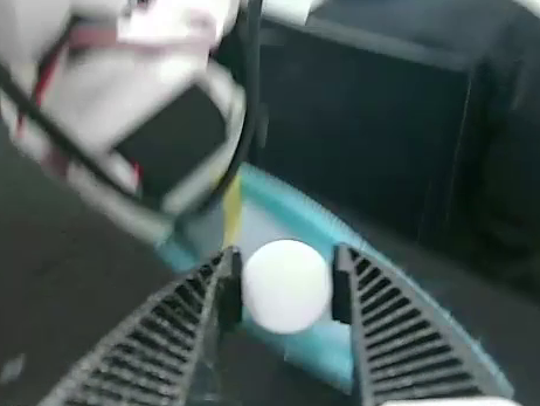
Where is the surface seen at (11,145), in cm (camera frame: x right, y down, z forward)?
(-25.5, -5.7, 53.5)

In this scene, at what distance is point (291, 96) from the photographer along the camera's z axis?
71.3 cm

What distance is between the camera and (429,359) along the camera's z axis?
90 millimetres

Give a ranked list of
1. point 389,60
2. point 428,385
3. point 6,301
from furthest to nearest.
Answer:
1. point 389,60
2. point 6,301
3. point 428,385

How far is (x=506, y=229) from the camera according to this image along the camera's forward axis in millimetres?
692

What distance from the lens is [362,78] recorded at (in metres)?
0.64

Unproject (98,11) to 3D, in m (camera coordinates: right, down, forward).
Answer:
(-0.044, -0.049, 0.136)

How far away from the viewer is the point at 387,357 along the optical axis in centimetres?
9.1

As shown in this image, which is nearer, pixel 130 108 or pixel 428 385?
pixel 428 385

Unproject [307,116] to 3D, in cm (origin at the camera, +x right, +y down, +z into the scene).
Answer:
(5.1, -11.7, 70.9)

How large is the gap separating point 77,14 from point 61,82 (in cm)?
1.7

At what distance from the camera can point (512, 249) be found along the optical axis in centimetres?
70.2

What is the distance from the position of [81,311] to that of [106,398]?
277 millimetres

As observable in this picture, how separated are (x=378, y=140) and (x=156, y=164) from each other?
0.55 metres

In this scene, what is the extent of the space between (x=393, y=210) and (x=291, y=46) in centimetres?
25.1

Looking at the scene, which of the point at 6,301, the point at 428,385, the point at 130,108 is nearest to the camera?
the point at 428,385

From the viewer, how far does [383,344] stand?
0.308ft

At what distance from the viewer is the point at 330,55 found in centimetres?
64.8

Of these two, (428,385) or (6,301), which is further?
(6,301)

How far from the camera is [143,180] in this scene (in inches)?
5.62

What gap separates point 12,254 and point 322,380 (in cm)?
22.9

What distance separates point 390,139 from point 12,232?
429 mm

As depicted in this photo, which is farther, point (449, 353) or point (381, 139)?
point (381, 139)
